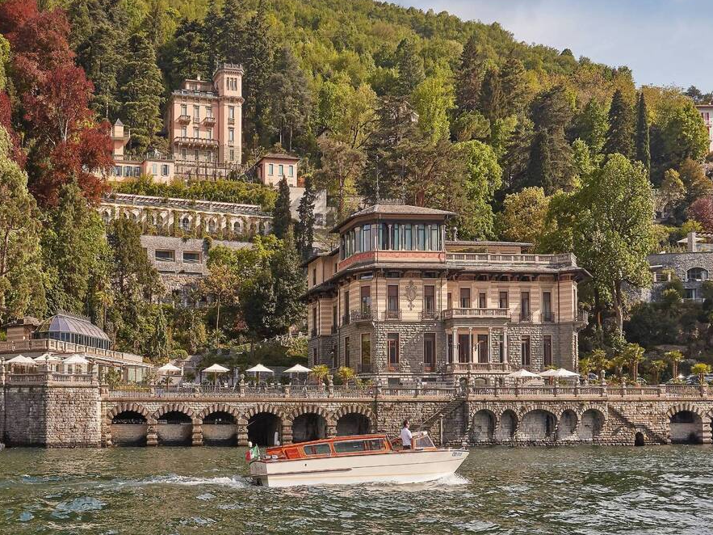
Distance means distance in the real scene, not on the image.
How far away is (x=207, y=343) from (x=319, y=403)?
2625 centimetres

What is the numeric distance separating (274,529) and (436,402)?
3108 cm

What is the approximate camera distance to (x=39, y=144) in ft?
263

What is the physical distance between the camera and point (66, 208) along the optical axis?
71532 millimetres

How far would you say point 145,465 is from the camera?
42149mm

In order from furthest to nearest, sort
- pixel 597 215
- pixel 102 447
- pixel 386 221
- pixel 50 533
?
pixel 597 215 > pixel 386 221 > pixel 102 447 > pixel 50 533

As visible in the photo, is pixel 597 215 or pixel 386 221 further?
pixel 597 215

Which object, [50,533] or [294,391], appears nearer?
[50,533]

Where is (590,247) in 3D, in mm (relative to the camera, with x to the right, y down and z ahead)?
(19933, -1670, 76362)

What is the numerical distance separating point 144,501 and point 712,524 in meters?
18.7

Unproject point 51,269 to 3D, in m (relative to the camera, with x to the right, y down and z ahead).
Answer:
(-23.46, 0.16, 68.75)

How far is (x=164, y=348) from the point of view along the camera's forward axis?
75.6 m

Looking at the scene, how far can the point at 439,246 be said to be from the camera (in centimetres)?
6636

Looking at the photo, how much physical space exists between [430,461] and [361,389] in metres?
19.4

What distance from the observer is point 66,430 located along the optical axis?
5256 centimetres

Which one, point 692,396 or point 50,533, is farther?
point 692,396

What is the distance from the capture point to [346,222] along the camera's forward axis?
68.3 metres

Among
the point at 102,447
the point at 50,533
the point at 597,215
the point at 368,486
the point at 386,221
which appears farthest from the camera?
the point at 597,215

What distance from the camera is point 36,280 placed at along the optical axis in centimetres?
6188

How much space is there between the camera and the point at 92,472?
1521 inches

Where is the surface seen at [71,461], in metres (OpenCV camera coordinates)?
(-13.88, 9.46, 43.26)

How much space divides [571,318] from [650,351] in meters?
14.7

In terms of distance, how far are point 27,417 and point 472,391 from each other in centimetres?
2728
